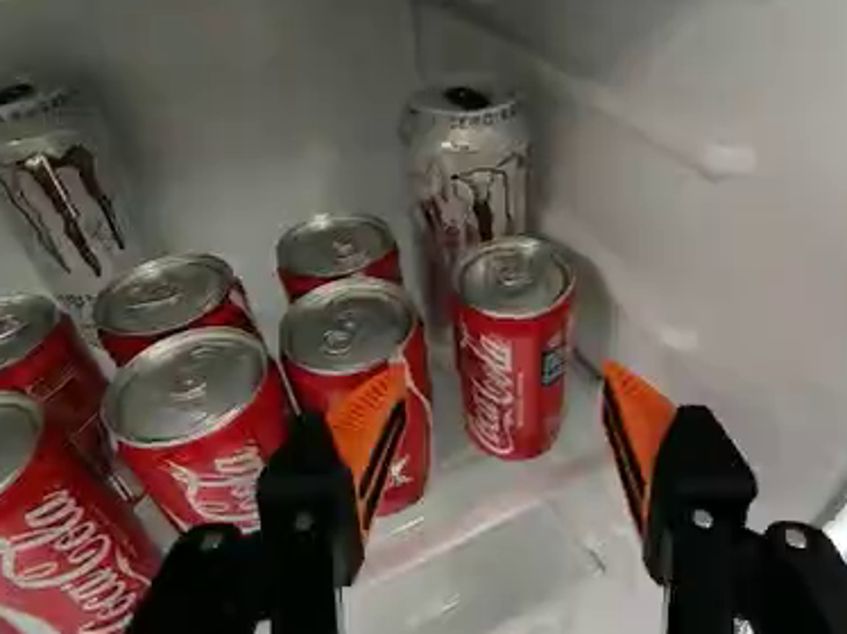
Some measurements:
Query: Give me the width of the red soda can at 515,279, please. Use metres. Digits only.
Result: 0.050
Query: How far is the red drink can at 324,250 from me, looking through this camera? Use metres. Digits only.
Result: 0.248
Query: How long is the red soda can at 515,279 please? Use metres. Digits only.
Result: 0.110
Query: Depth reading at the red soda can at 515,279? Use metres. Digits only.
Result: 0.231
